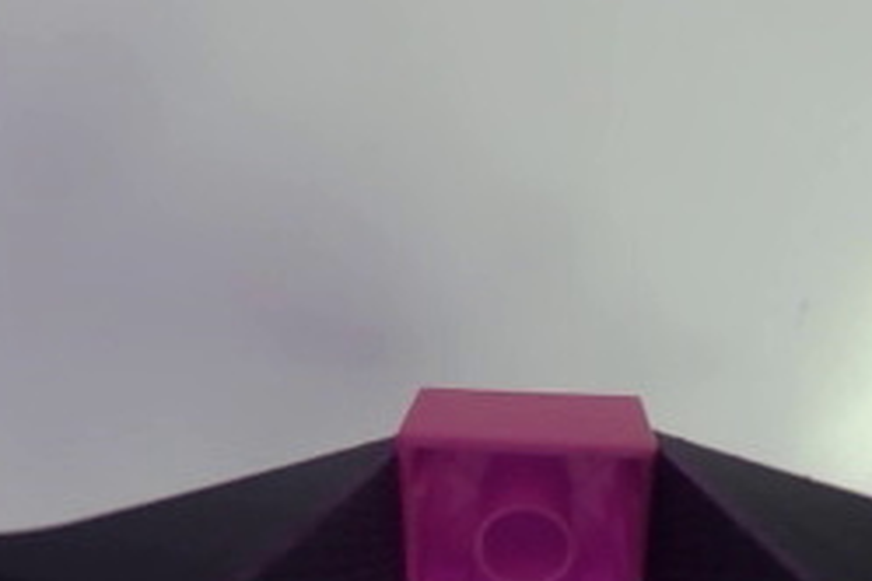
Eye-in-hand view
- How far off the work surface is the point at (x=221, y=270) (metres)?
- Its height is 0.000 m.
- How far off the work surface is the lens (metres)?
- The camera is at 0.193 m.
